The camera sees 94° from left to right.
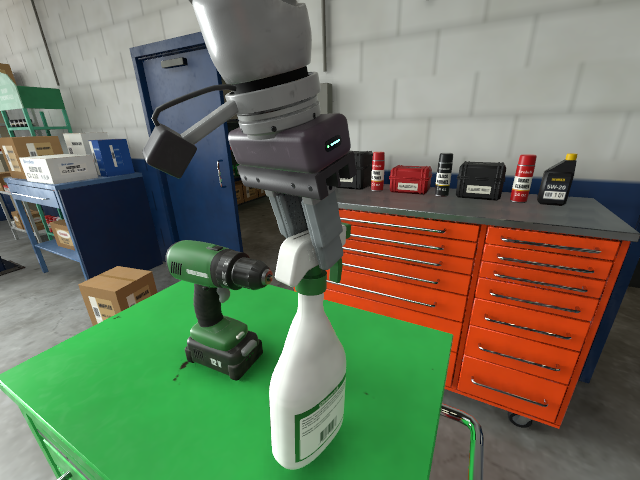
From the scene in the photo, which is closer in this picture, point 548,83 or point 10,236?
point 548,83

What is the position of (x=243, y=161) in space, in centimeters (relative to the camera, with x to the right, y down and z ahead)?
(-6.5, -6.7, 25.2)

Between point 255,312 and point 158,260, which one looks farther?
point 158,260

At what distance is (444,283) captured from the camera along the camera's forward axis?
1319mm

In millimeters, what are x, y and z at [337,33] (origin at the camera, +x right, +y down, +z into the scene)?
(101, -1188, 1708)

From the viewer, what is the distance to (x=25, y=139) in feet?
8.651

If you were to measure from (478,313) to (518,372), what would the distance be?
0.312 meters

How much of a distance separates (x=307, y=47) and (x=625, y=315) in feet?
10.418

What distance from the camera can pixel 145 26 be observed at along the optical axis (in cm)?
236.0

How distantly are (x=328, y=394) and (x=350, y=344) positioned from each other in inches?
9.93

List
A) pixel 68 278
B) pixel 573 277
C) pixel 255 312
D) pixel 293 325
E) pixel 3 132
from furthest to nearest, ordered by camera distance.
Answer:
pixel 3 132, pixel 68 278, pixel 573 277, pixel 255 312, pixel 293 325

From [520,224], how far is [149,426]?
123.6 centimetres

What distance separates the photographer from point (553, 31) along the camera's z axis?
129.3cm

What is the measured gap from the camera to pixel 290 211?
28.3 centimetres

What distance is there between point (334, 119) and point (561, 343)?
4.715 ft

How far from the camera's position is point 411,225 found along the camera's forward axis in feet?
4.276

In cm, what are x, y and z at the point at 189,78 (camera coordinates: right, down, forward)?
(-104.3, -129.1, 237.4)

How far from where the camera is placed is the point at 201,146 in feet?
8.384

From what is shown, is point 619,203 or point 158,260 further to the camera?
point 158,260

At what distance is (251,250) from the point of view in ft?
11.811

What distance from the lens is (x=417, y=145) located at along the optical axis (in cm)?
170.4

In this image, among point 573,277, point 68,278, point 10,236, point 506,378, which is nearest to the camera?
point 573,277

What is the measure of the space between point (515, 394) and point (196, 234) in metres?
2.786
